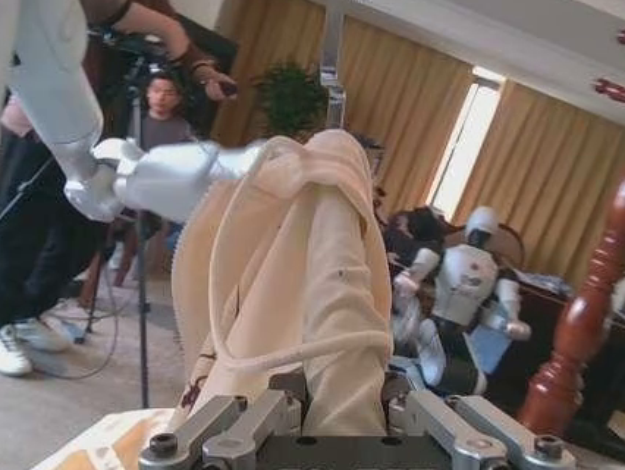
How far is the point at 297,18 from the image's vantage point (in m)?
5.114

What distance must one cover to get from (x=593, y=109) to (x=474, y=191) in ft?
4.061

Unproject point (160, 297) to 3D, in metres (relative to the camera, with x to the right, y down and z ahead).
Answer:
(-0.883, 0.365, 3.326)

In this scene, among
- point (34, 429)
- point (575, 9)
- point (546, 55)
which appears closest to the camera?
point (34, 429)

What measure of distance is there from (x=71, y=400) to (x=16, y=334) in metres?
0.360

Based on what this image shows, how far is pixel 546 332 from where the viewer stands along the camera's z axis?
3.221m

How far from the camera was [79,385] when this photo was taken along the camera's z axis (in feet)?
6.741

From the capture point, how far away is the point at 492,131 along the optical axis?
5.398m

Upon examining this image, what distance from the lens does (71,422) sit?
1822 millimetres

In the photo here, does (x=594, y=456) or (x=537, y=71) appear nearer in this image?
(x=594, y=456)

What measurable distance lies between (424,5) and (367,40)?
863 millimetres

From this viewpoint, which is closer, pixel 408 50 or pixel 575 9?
pixel 575 9

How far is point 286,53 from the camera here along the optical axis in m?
5.158

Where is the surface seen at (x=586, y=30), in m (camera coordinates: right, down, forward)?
(1.886, -1.411, 3.988)

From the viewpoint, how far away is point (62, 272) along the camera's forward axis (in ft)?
6.336

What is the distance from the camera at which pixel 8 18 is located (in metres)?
0.478

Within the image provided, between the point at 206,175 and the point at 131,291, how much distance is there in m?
2.718
